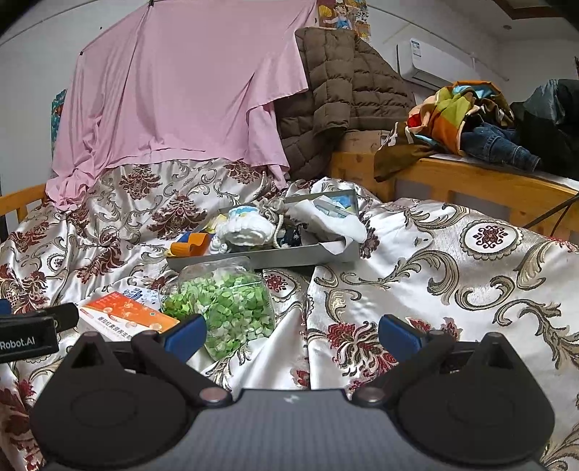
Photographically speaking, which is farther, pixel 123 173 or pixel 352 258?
pixel 123 173

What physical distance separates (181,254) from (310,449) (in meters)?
0.46

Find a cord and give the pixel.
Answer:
(278, 226)

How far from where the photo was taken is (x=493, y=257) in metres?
0.24

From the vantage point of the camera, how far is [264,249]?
0.43 metres

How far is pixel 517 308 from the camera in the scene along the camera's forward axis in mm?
189

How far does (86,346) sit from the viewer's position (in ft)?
0.22

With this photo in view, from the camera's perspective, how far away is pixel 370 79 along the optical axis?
0.84 meters

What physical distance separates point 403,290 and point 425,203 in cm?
15.2

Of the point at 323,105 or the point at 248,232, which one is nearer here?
the point at 248,232

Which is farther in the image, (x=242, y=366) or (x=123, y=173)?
(x=123, y=173)

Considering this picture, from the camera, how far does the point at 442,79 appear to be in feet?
4.26

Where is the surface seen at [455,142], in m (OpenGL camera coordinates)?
(0.315, 0.214, -0.422)

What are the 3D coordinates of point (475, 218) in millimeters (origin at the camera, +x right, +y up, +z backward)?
(236, 44, -290)

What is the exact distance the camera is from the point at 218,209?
72.8cm

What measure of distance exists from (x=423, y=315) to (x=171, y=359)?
291 millimetres

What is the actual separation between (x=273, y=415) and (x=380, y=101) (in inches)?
40.83

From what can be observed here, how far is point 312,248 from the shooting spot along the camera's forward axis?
0.39 m
